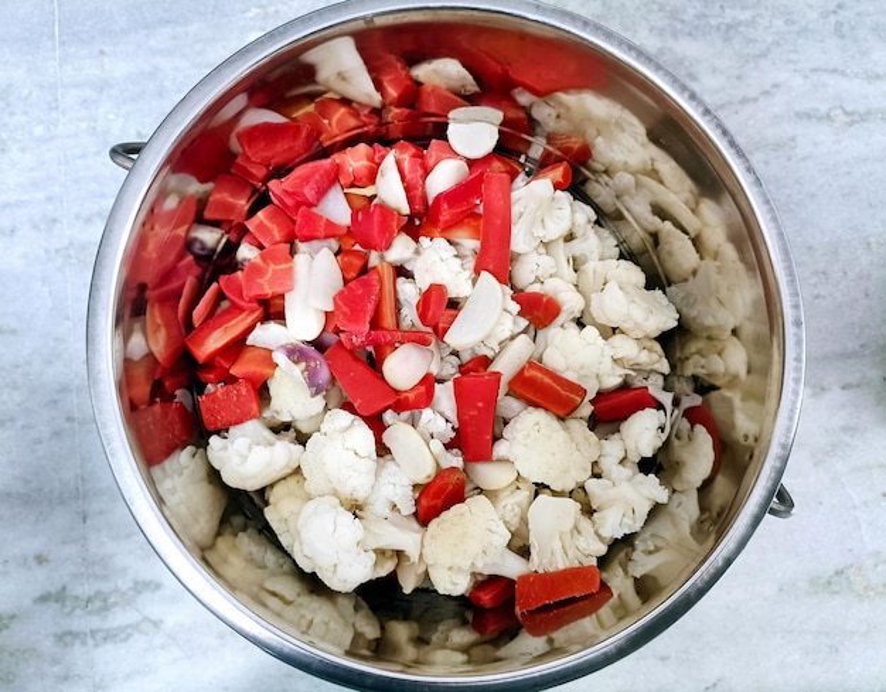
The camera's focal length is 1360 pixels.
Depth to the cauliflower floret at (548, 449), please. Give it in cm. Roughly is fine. 50 cm from the camera.
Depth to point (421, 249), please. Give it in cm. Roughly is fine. 52 cm from the camera.
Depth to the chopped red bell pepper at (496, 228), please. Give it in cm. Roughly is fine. 51 cm from the camera.
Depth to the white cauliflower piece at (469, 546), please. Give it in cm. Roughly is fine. 49 cm from the camera.
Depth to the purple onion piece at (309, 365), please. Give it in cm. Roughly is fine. 51 cm from the camera.
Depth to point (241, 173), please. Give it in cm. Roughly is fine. 52 cm from the camera.
